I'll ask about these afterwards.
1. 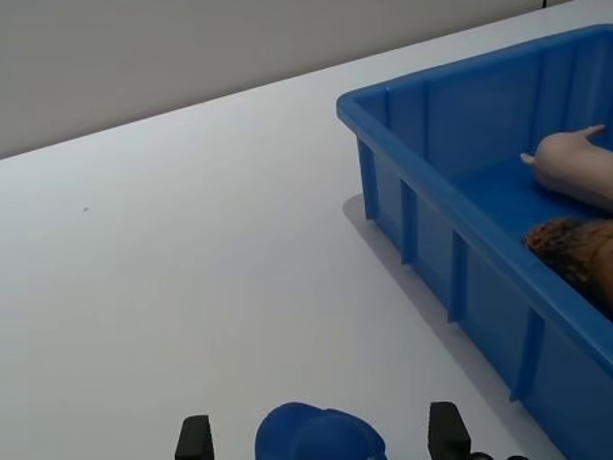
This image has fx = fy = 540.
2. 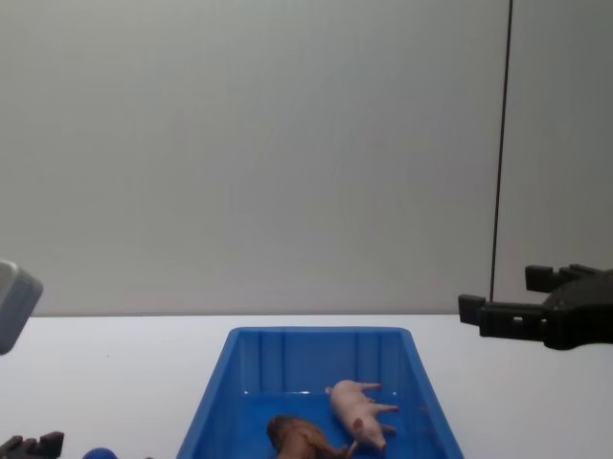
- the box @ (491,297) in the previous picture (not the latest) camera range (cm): 20
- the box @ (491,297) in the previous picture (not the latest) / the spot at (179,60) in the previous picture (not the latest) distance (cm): 36
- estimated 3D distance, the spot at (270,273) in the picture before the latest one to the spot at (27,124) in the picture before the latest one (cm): 28
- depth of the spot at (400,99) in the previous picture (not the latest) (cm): 28
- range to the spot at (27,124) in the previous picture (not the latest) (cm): 44
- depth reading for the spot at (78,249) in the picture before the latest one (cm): 31
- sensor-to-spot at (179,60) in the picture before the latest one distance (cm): 46
